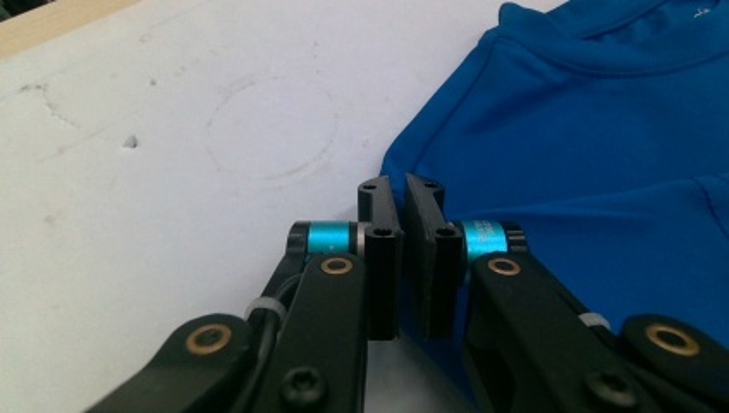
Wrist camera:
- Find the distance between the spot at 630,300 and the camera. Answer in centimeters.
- 9.8 cm
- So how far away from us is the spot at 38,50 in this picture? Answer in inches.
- 7.0 in
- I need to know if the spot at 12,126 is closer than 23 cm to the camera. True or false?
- true
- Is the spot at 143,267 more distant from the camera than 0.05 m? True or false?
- true
